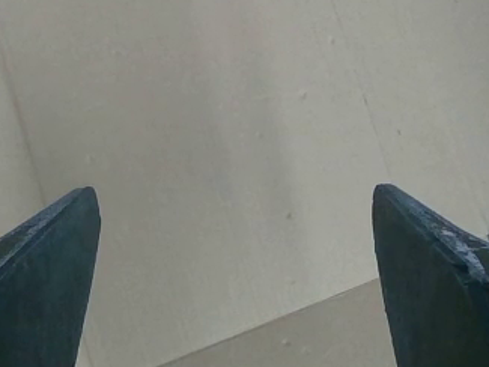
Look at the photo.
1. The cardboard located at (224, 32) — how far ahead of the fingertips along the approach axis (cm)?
16.4 cm
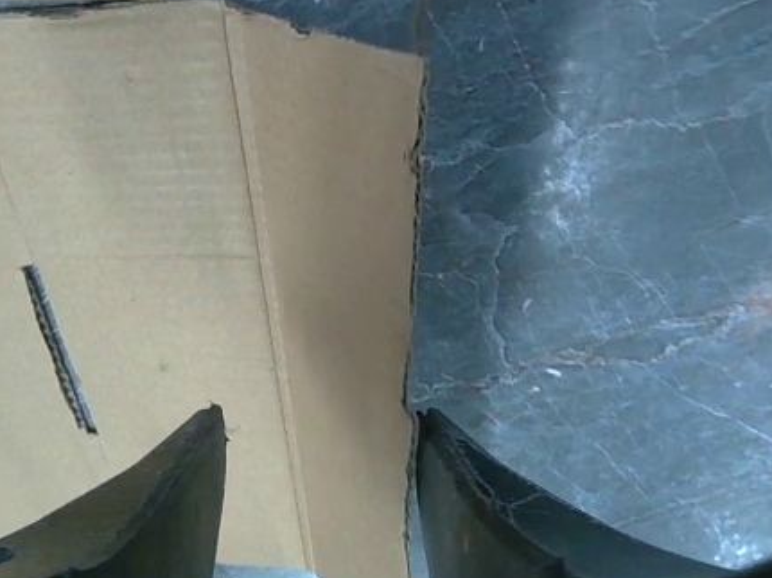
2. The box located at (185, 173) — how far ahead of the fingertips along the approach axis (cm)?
5.1 cm
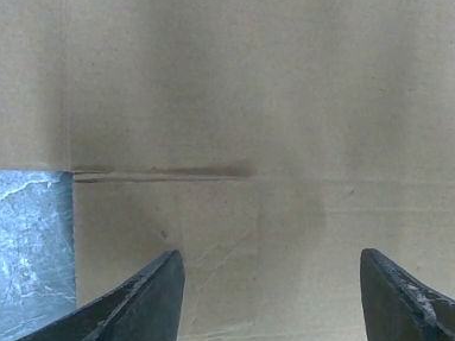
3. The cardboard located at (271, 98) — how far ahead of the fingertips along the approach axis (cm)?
4.3 cm
